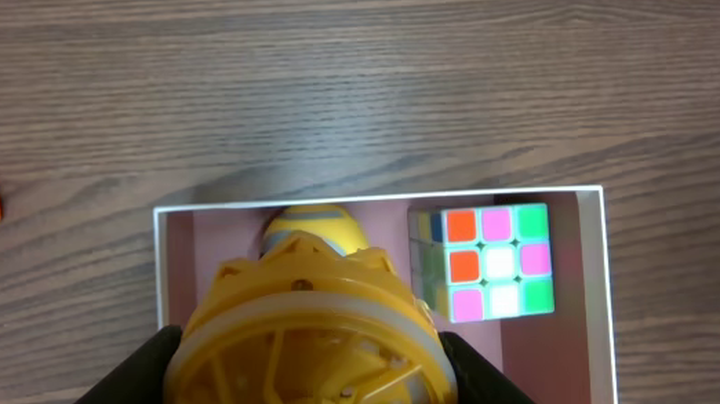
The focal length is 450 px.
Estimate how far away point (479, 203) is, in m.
0.280
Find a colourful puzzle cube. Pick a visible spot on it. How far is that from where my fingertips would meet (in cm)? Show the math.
Where the fingertips would meet: at (310, 349), depth ≈ 9.5 cm
Colourful puzzle cube: at (480, 246), depth ≈ 22.2 cm
Ahead = object depth − fingertip depth = 22.2 − 9.5 = 12.7 cm
Right of the fingertips ≈ 8.3 cm
Down from the fingertips ≈ -0.6 cm
Distance = √(ahead² + right² + down²) = √(12.7² + 8.3² + (-0.6)²) = 15.2 cm
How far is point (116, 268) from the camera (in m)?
0.259
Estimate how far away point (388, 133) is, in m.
0.278
